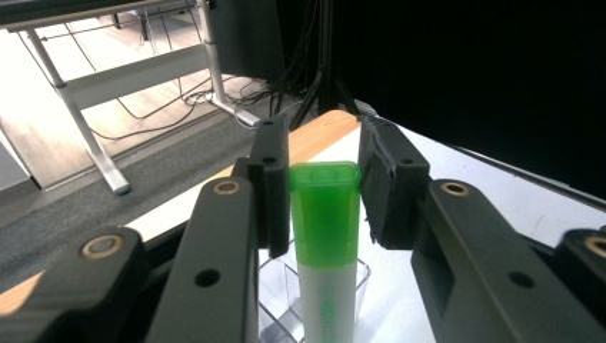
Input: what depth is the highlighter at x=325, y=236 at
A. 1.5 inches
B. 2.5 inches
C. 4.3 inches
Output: C
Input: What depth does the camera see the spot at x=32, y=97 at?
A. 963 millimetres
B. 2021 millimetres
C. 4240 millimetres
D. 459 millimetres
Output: B
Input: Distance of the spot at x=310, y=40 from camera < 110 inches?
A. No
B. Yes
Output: B
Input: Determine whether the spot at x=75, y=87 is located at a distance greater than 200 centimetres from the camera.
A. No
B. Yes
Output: A
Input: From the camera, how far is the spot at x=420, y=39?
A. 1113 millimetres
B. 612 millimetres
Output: A
